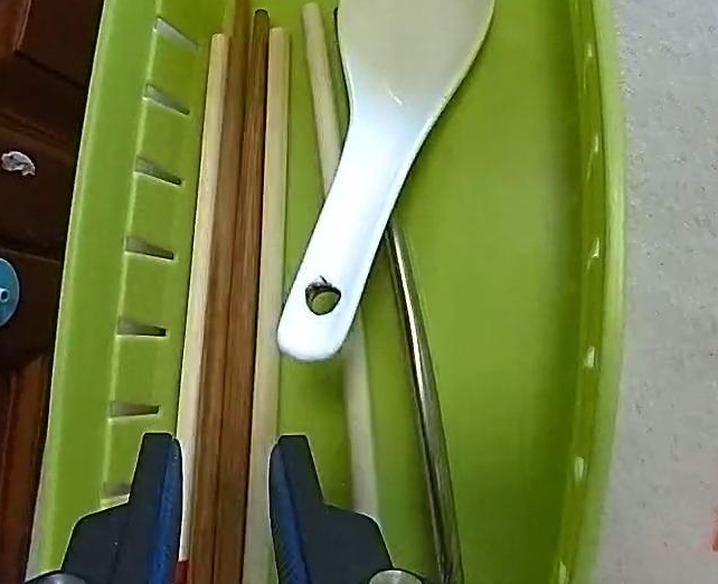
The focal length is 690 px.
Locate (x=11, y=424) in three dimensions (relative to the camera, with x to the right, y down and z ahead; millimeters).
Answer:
(-188, 74, 337)

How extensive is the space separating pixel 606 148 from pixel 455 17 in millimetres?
65

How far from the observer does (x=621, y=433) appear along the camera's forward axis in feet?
0.485

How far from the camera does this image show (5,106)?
0.995 feet

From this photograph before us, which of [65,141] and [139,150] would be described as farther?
[65,141]

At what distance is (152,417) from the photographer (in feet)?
0.556

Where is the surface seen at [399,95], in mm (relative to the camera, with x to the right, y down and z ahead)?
(11, -46, 158)

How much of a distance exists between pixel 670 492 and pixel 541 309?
5.3 cm

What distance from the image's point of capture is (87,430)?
0.149m

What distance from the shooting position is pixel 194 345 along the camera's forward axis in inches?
6.93

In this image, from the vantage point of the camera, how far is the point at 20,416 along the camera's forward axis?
341 mm

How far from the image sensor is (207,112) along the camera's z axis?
185mm

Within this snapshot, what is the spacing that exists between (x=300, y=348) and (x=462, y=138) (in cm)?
7.3

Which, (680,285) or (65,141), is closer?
(680,285)

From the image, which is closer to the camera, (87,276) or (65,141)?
(87,276)

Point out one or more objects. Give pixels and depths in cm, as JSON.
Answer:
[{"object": "white ceramic spoon", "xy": [398, 84], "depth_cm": 15.9}, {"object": "metal utensil", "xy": [426, 375], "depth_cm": 15.8}]

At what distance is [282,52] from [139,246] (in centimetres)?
6.7

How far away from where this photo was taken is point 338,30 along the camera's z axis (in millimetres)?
168
